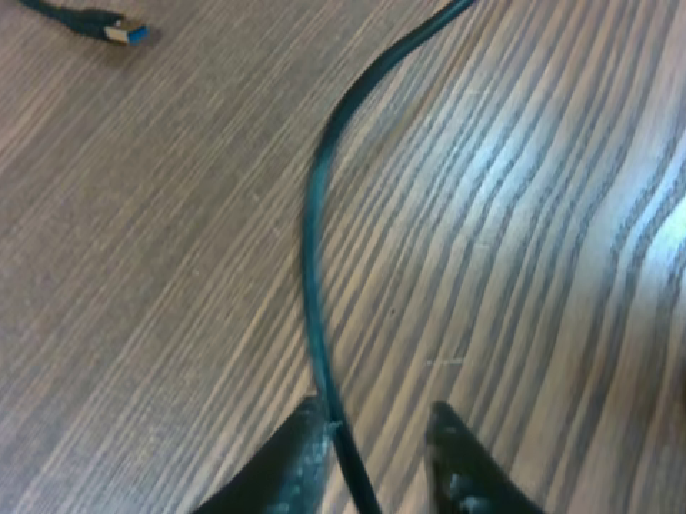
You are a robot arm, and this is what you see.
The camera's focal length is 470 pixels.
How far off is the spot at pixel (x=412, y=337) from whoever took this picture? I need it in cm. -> around 17.0 cm
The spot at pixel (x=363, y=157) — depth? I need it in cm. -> around 19.3 cm
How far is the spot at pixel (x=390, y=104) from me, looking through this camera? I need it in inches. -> around 7.9 in
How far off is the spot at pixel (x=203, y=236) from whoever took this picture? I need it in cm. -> around 18.4 cm
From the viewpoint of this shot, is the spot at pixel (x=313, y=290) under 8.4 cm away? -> nope
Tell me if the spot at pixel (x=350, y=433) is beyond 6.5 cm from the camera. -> yep
